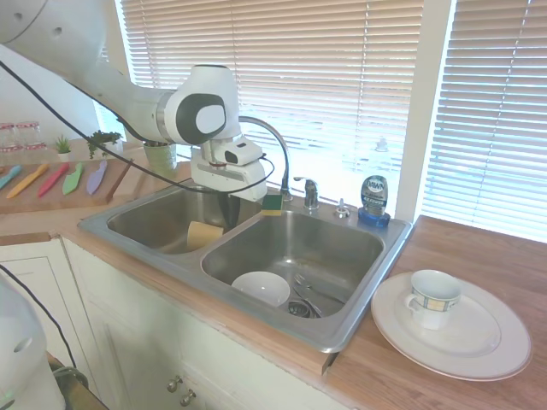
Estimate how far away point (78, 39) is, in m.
0.37
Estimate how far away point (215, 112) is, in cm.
58.1
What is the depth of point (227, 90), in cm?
61.9
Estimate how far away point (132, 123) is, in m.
0.60
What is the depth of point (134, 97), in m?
0.59
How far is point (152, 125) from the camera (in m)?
0.58
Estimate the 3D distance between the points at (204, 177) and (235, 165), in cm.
13.3
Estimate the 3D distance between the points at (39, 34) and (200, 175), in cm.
43.1
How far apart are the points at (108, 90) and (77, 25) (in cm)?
17.8
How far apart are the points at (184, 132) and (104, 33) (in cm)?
18.7
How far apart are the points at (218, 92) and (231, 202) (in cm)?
24.1
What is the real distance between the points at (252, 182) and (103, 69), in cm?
30.7
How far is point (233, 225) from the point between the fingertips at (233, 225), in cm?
1.3
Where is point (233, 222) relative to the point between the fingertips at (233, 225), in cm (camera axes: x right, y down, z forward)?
0.2, -0.7, -1.7
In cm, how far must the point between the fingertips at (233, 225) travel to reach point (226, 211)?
4.2
